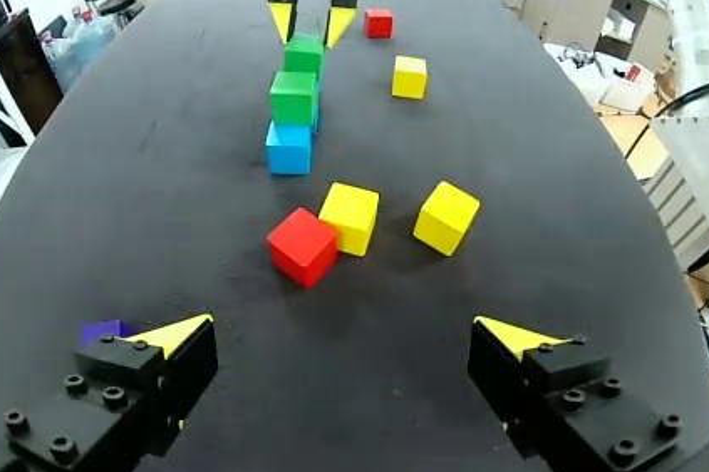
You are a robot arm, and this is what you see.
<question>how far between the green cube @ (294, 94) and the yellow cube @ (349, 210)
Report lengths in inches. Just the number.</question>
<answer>4</answer>
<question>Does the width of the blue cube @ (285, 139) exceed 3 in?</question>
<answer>no</answer>
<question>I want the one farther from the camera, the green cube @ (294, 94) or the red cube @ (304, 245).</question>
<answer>green cube</answer>
